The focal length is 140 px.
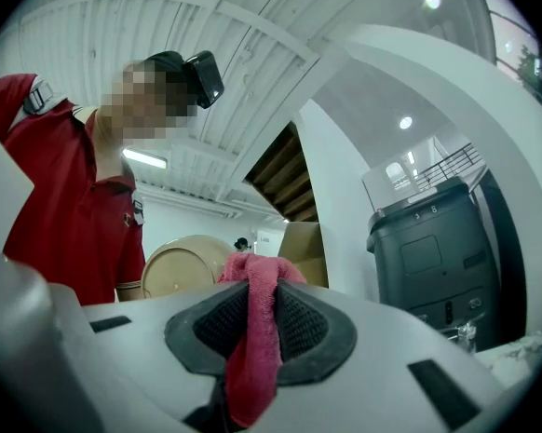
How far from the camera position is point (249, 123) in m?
1.708

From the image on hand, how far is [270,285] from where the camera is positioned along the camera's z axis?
0.100 metres

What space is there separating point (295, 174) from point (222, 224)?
236.4 cm

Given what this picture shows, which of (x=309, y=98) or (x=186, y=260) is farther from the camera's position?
(x=309, y=98)

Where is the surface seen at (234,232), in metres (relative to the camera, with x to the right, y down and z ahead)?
(-0.989, 0.433, 3.700)

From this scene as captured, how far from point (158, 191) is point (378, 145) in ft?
16.086

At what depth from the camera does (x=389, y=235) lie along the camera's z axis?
1.696 ft

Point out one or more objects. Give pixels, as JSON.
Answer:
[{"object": "crumpled pink cloth", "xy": [254, 364]}]

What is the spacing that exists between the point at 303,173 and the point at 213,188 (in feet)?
6.605

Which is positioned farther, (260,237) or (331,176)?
(260,237)

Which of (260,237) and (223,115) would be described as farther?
(260,237)

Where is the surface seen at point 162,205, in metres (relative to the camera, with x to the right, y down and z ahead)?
(-2.608, -0.250, 2.847)

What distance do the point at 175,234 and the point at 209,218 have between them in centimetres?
92.2

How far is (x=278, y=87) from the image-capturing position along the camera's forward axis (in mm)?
1241

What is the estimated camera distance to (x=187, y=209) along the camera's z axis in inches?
124.99

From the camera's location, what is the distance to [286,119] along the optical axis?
1445 millimetres

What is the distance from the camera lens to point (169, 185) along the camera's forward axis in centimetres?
279.7

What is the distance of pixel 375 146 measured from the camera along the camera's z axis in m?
2.420
